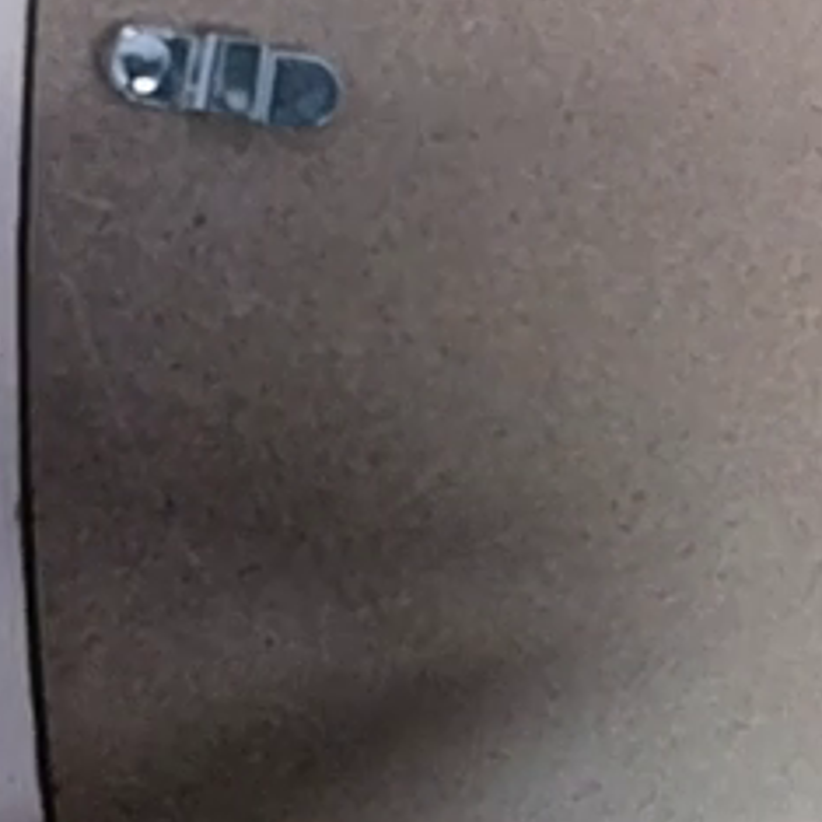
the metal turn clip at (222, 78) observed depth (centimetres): 12.9
